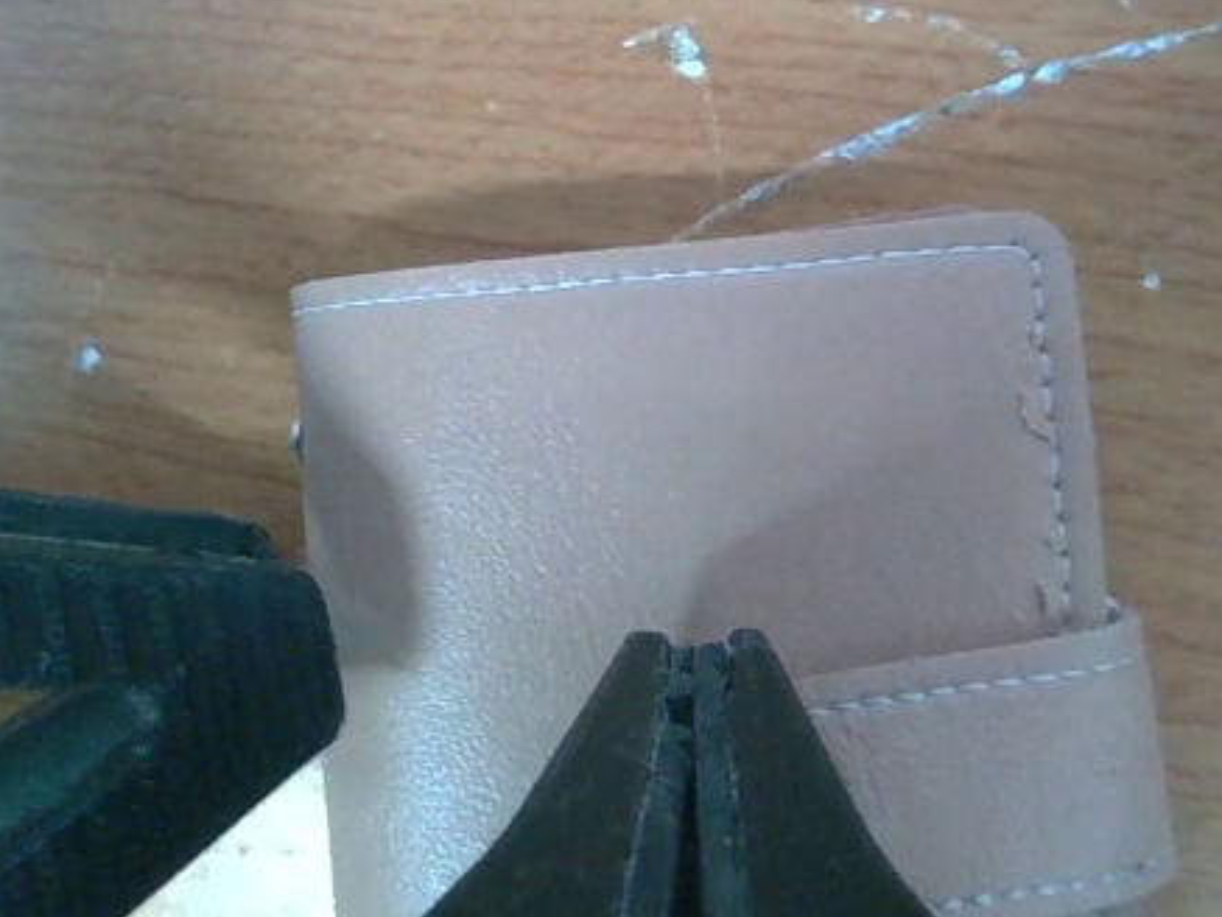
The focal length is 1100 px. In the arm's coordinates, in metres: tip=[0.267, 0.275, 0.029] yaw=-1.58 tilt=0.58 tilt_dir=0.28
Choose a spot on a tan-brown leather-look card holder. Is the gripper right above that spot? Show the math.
Tan-brown leather-look card holder: at (817, 437)
Where the gripper would land: (743, 630)
Gap right in the picture ≈ 0.010 m
Gap up in the picture ≈ 0.021 m
Picture right, in the arm's axes = (cos(yaw), sin(yaw)) = (cos(-1.58), sin(-1.58)) = (-0.009, -1.000)
Picture up, in the arm's axes = (-sin(yaw), cos(yaw)) = (1.000, -0.009)
Move = gap right × picture right + gap up × picture up = 0.010 × (-0.009, -1.000) + 0.021 × (1.000, -0.009) = (0.021, -0.010) m
New position = tip + move = (0.267, 0.275) + (0.021, -0.010) = (0.288, 0.265) m
Distance to move = √(0.021² + (-0.010)²) = 0.023 m
Lined up (within 0.02 m)? 0.023 ≥ 0.02, so no
